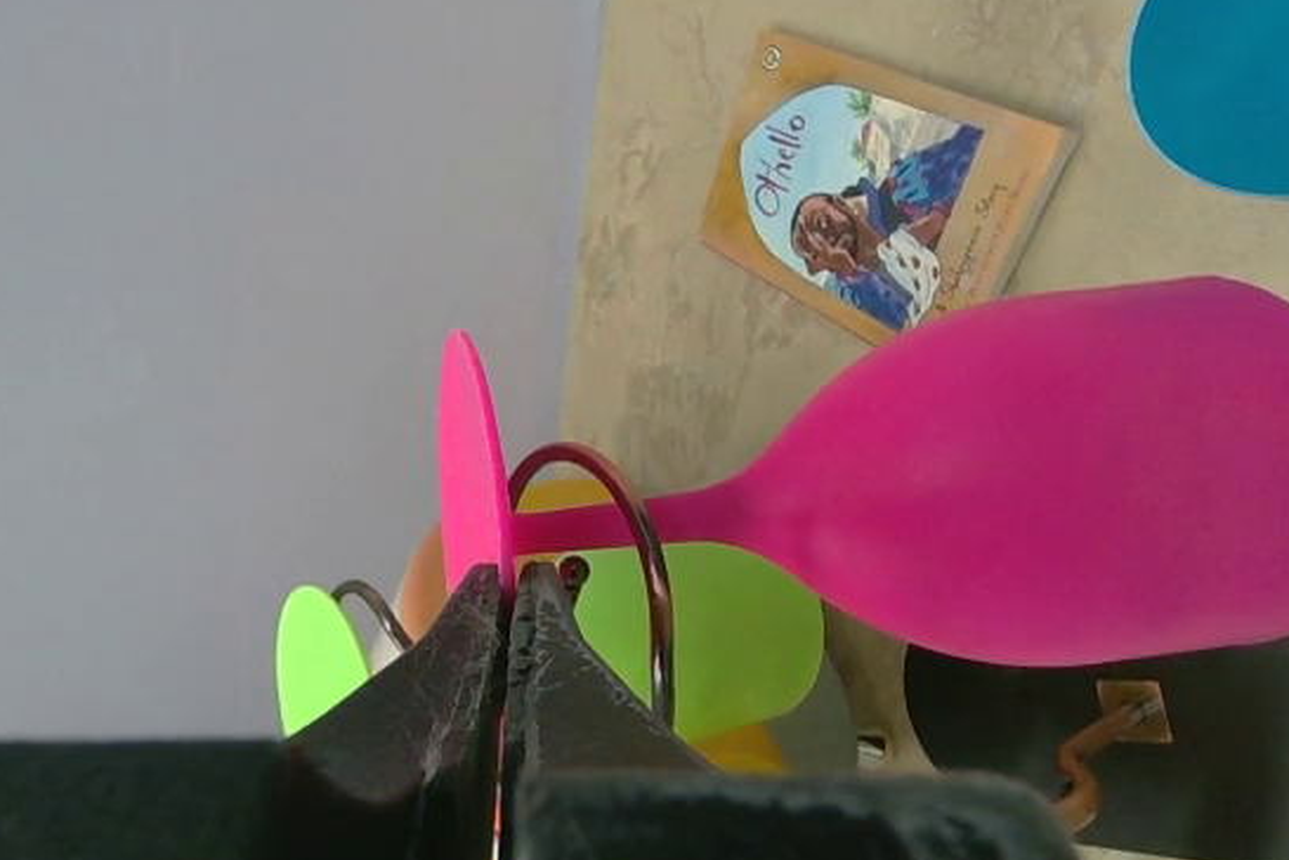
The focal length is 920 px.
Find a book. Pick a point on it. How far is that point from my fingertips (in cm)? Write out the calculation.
Where the fingertips would meet: pixel (515, 585), depth: about 14.8 cm
Book: pixel (877, 192), depth: about 47.8 cm
Forward = object depth - fingertip depth = 47.8 - 14.8 = 33.0 cm
Right of the fingertips: about 17.0 cm
Down from the fingertips: about -14.9 cm
Total distance = sqrt(forward^2 + right^2 + down^2) = sqrt(33.0^2 + 17.0^2 + (-14.9)^2) = 40.0 cm
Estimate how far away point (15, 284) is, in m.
0.50
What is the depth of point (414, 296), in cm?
64.3
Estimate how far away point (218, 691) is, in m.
0.62
